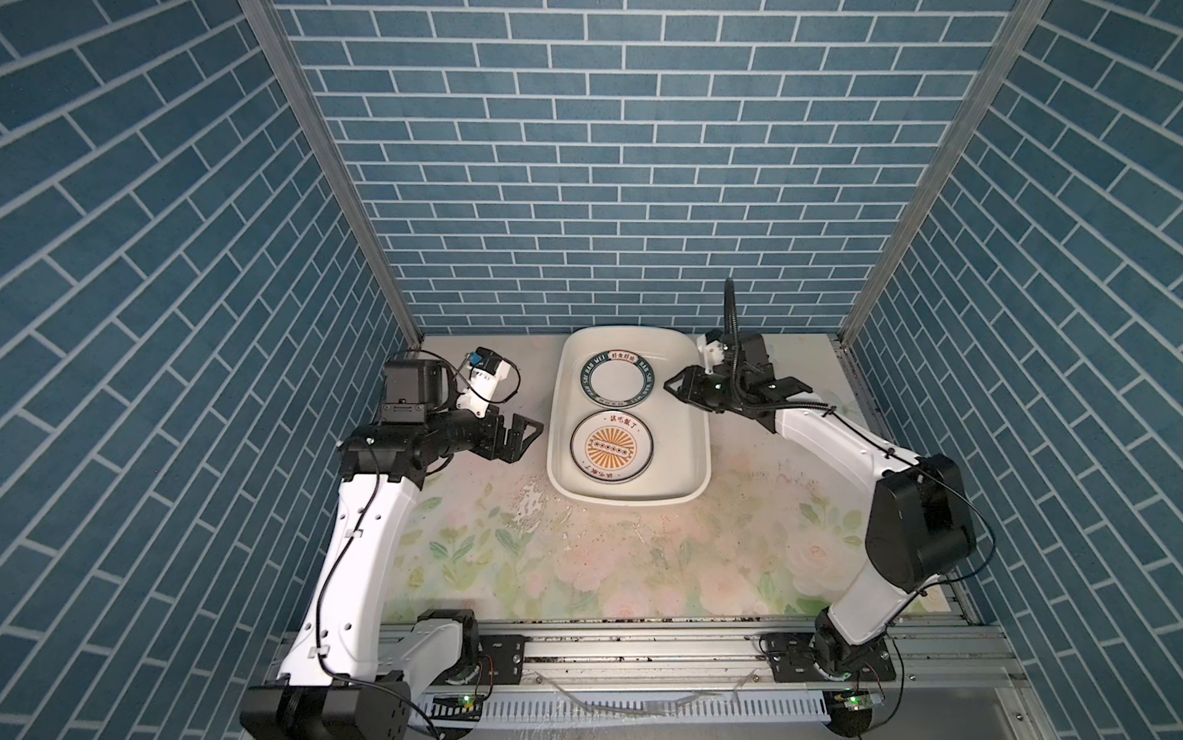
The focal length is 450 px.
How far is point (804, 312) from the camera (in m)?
1.225
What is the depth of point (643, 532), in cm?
89.7
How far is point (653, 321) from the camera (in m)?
1.245
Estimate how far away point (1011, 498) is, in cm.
76.2
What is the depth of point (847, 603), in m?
0.620
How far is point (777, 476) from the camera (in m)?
0.976
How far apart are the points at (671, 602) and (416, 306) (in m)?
0.937
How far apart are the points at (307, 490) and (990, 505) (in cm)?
122.8
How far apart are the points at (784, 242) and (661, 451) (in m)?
0.558
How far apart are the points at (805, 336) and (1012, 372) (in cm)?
52.9
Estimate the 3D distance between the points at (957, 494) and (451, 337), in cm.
115.6
